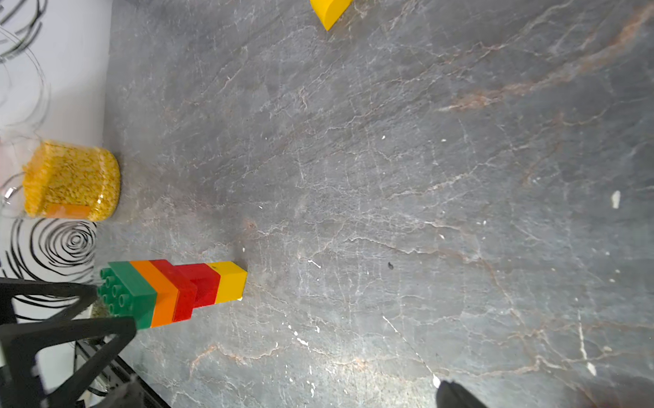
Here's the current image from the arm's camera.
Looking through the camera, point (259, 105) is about 35 cm away.
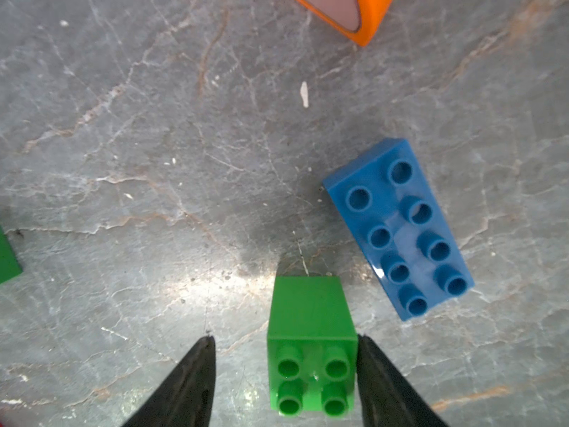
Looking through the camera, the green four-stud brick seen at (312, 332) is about 9 cm away.
